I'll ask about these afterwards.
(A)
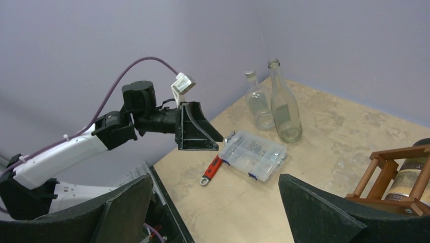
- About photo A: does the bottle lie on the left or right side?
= right
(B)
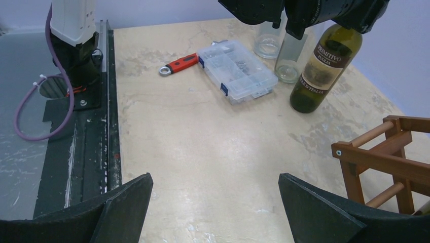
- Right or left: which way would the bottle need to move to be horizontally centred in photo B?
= left
